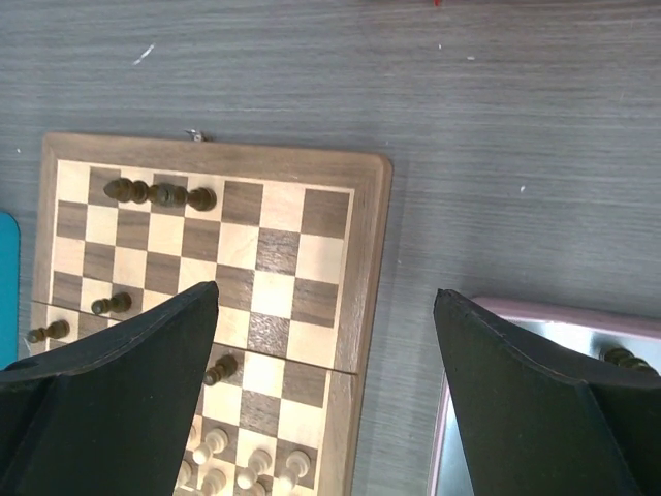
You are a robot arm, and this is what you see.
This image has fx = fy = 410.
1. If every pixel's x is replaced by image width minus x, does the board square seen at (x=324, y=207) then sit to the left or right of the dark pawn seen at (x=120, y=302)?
left
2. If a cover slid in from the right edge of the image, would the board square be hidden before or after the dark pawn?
before
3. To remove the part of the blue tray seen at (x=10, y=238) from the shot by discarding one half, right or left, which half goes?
left
